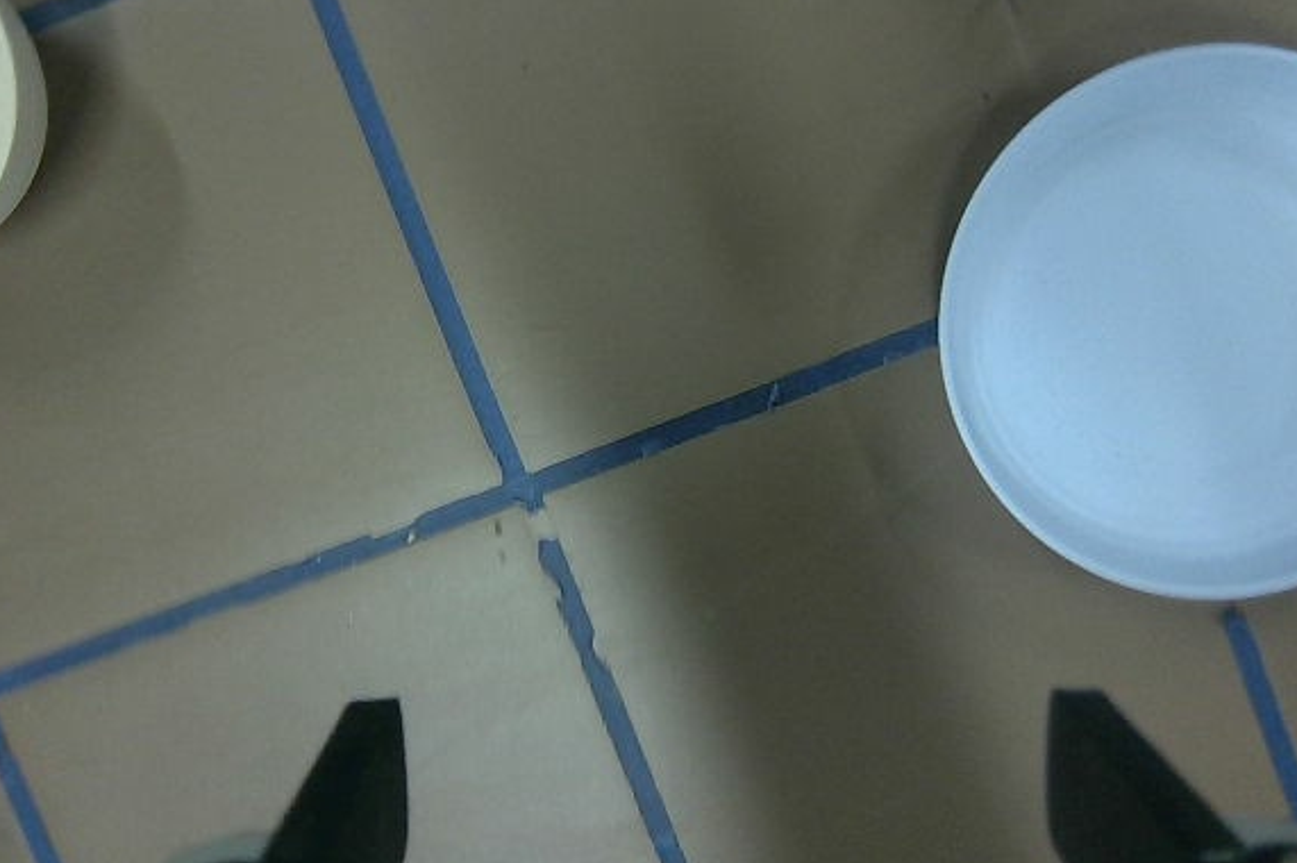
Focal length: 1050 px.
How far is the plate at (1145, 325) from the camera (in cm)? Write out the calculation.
Physical size ≈ 19.2 cm
Edge pixels: (1148, 55), (1148, 591)
Apparent size = 591 − 55 = 536 px
Depth = focal length × physical size ÷ apparent size = 1050 × 19.2 ÷ 536 = 37.6 cm
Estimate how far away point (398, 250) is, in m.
0.41
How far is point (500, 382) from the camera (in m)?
0.41
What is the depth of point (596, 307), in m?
0.41
